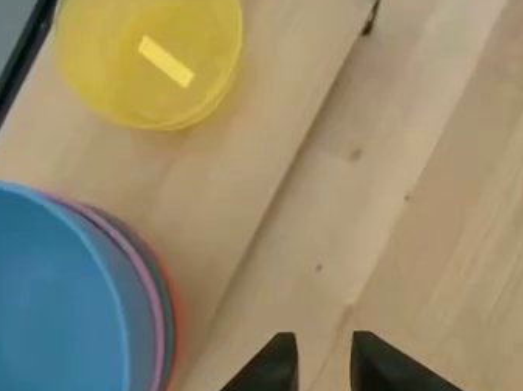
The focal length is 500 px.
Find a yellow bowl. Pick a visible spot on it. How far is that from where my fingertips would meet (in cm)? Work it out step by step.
Where the fingertips would meet: pixel (329, 353), depth ≈ 11.0 cm
Yellow bowl: pixel (146, 33), depth ≈ 34.4 cm
Ahead = object depth − fingertip depth = 34.4 − 11.0 = 23.4 cm
Right of the fingertips ≈ -10.4 cm
Down from the fingertips ≈ -17.9 cm
Distance = √(ahead² + right² + down²) = √(23.4² + (-10.4)² + (-17.9)²) = 31.2 cm
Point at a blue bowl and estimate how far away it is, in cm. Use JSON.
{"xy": [5, 329], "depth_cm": 28.4}
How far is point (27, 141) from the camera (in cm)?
35.1
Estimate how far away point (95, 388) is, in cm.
28.1
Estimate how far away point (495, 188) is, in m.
0.38
